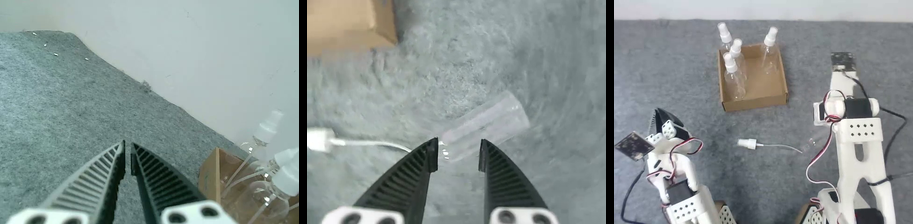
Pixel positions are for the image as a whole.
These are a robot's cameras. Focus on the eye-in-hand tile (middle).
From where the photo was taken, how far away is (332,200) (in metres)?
0.24

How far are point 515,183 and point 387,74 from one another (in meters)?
0.20

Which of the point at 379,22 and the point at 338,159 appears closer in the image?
the point at 379,22

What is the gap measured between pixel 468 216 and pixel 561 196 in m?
0.11

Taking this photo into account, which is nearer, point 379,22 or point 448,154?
point 379,22

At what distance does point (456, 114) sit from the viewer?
24.0 cm

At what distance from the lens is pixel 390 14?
8.82 inches

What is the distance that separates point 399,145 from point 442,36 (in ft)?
0.44

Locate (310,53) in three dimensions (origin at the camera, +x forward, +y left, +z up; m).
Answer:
(0.230, 0.165, 0.065)

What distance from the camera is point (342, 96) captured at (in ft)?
0.78

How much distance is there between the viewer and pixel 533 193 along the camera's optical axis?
8.8 cm

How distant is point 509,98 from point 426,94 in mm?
94

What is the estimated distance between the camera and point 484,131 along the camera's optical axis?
0.786ft

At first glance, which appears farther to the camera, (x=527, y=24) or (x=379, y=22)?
(x=527, y=24)

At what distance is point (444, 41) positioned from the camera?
23.7 cm

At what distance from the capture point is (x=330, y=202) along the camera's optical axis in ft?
0.79

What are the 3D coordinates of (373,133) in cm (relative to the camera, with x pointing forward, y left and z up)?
(24.0, 9.9, -2.4)
